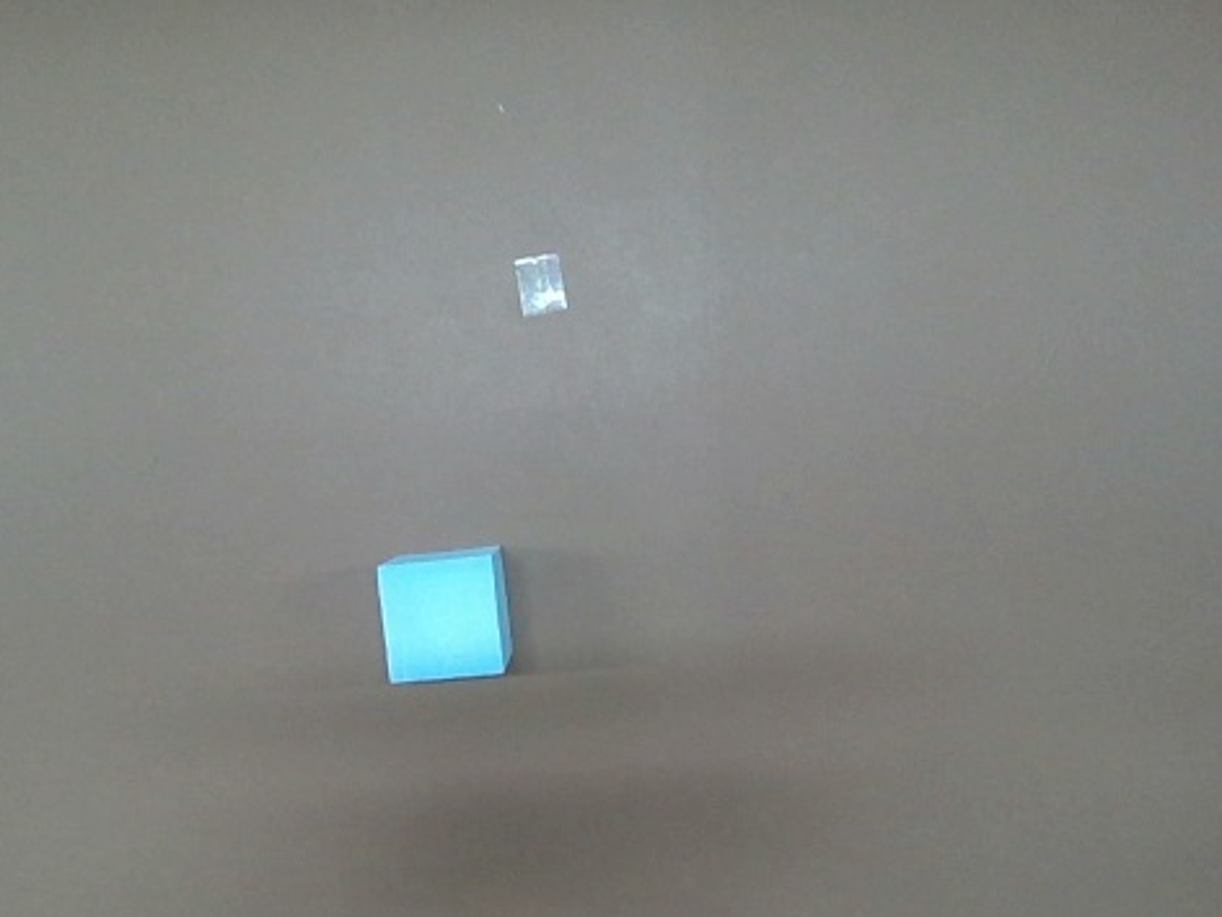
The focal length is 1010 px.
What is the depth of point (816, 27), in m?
0.507
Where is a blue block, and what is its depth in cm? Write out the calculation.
Position in the image: (446, 628)
Opposite edges: (438, 555), (451, 676)
Apparent span = √((451 − 438)² + (676 − 555)²) = 122 px
True span ≈ 6.4 cm
Depth = focal length × true span ÷ apparent span = 1010 × 6.4 ÷ 122 = 53.0 cm
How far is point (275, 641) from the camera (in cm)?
57.2
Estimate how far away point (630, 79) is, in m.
0.514
